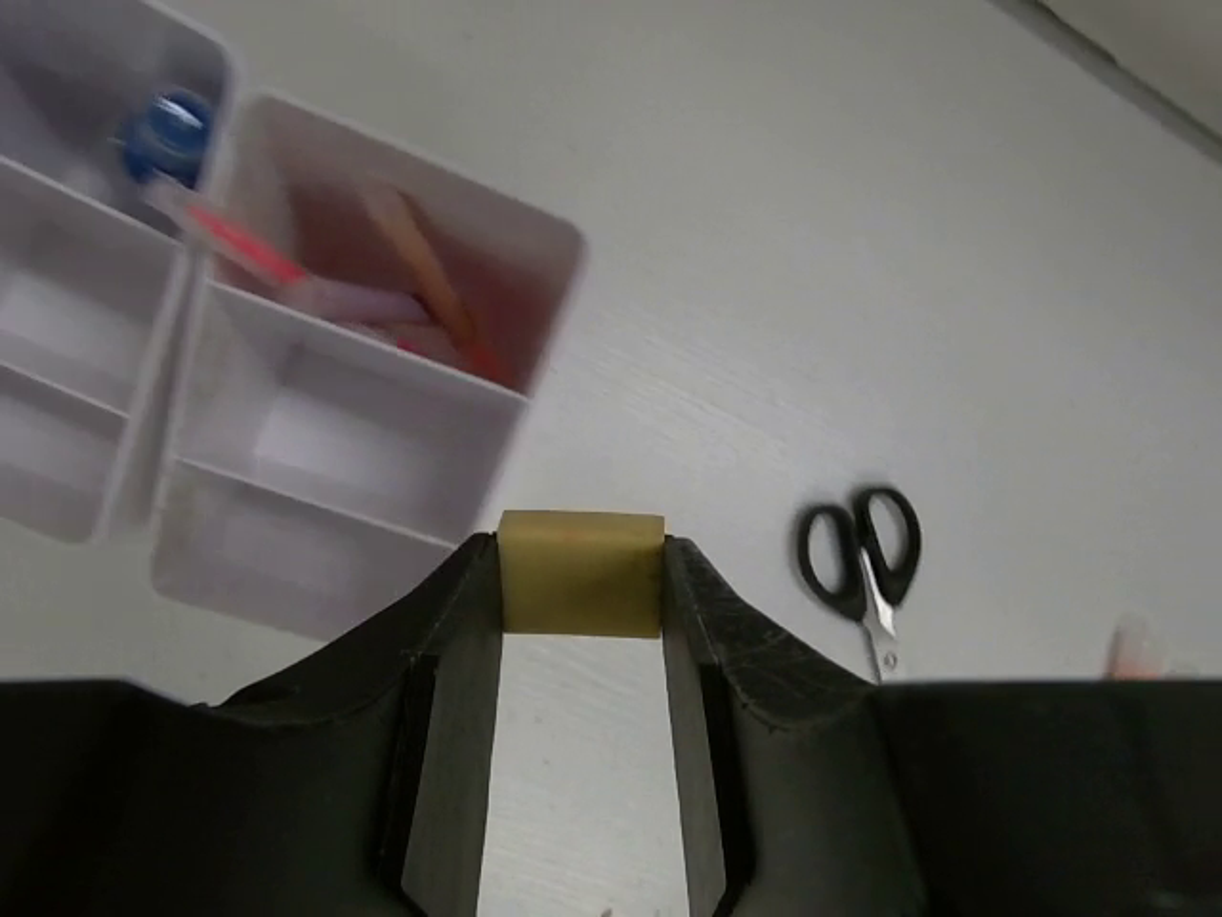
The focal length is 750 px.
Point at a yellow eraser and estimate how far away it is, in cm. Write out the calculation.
Pixel: (579, 572)
Edges: (576, 633), (581, 512)
Size in the image = √((581 - 576)² + (633 - 512)²) = 121 px
True size ≈ 2.4 cm
Distance from the camera = focal length · true size / size in the image = 750 · 2.4 / 121 = 14.9 cm
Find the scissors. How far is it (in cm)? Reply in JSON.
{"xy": [871, 591], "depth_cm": 36.6}
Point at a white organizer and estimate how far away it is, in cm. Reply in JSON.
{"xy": [96, 276], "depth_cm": 29.3}
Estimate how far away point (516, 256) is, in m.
0.221
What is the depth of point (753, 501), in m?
0.357
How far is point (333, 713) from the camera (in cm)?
6.3
